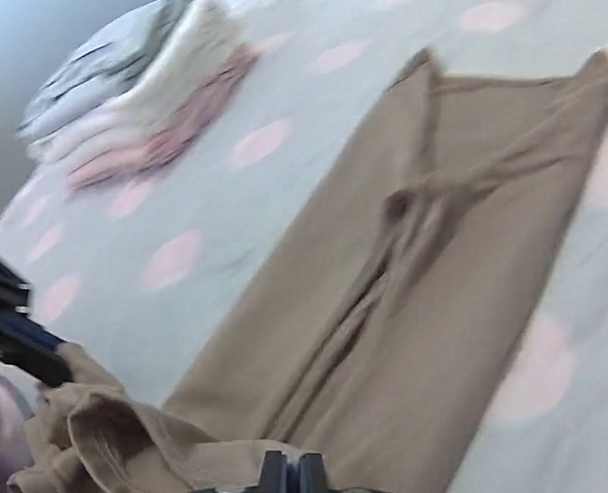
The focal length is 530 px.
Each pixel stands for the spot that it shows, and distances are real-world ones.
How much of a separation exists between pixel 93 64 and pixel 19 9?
1397 mm

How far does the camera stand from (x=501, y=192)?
0.335 m

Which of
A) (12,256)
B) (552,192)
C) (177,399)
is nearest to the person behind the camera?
(552,192)

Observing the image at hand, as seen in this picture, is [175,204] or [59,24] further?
[59,24]

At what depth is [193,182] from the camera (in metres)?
0.576

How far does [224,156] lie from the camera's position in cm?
57.9

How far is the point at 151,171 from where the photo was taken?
0.656 m

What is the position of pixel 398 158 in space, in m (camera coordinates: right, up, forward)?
(0.073, 0.069, 0.414)

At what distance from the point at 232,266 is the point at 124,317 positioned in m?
0.121

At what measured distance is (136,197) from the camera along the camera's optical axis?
62.7 centimetres

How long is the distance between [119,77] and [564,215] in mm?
479

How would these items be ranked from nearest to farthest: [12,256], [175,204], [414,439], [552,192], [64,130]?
[414,439] < [552,192] < [175,204] < [64,130] < [12,256]

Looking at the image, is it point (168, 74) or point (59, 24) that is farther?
point (59, 24)

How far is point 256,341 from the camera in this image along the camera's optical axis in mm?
359

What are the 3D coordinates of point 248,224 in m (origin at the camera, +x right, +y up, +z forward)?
(-0.047, 0.020, 0.469)

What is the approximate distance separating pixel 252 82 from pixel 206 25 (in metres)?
0.097

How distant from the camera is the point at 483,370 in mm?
262

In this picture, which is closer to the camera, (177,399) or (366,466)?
(366,466)

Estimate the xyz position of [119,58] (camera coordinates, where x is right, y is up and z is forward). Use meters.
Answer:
(-0.212, 0.227, 0.588)

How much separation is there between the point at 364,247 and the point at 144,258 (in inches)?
10.02

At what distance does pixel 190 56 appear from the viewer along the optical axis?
628 mm

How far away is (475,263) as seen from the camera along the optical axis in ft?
1.022

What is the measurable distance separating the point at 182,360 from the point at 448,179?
0.232m
